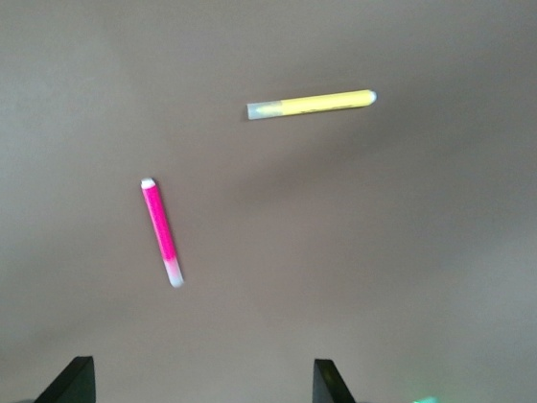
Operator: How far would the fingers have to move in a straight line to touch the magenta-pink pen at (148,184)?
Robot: The gap is 27.5 cm.
